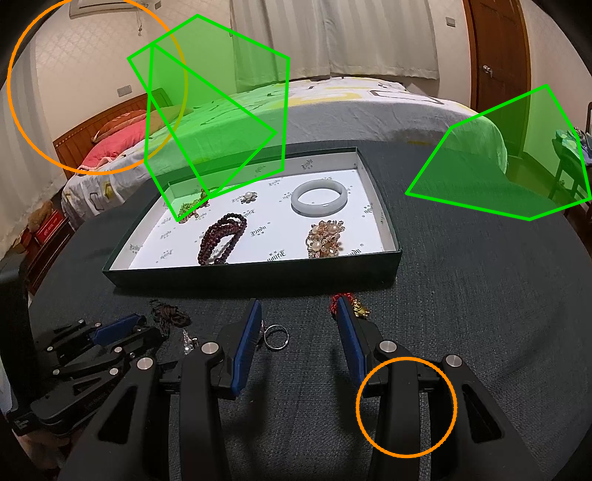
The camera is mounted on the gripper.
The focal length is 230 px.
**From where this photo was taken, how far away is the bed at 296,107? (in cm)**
about 46.3 cm

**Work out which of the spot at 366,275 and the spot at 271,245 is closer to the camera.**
the spot at 366,275

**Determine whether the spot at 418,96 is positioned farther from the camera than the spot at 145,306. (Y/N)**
Y

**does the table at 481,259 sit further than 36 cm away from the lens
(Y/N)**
N

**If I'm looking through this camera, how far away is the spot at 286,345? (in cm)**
about 15.5 cm

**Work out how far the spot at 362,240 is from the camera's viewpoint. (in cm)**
about 21.5 cm

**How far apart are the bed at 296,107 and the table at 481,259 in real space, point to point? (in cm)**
about 48.7 cm

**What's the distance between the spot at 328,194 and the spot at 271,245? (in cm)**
about 10.5 cm

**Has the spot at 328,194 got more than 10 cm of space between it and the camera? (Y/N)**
Y

